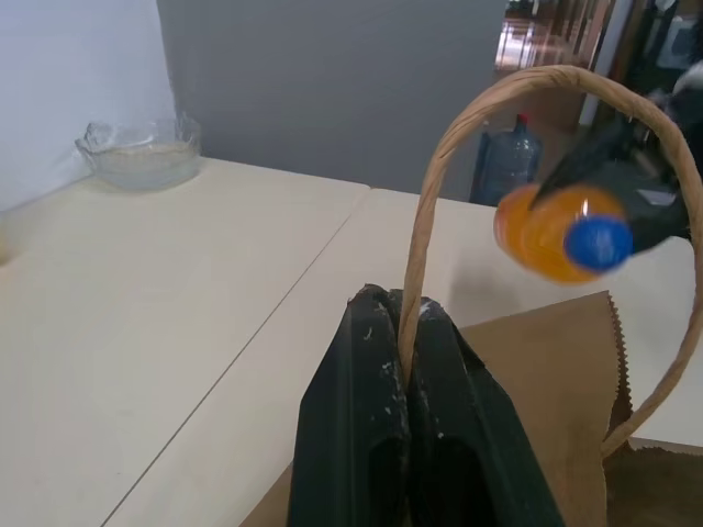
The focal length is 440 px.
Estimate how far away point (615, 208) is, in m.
0.233
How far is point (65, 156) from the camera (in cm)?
59.2
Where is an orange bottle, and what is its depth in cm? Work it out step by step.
Position in the image: (575, 236)
Edges: (494, 233), (631, 233)
Span in the image = 631 - 494 = 137 px
Actual span: about 7.8 cm
Depth = focal length * actual span / span in the image = 440 * 7.8 / 137 = 25.1 cm
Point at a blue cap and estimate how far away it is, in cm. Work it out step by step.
Position in the image: (599, 240)
Edges: (595, 271), (601, 215)
Span in the image = sqrt((601 - 595)^2 + (271 - 215)^2) = 56 px
Actual span: about 3.0 cm
Depth = focal length * actual span / span in the image = 440 * 3.0 / 56 = 23.6 cm
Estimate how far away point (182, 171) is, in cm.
61.4
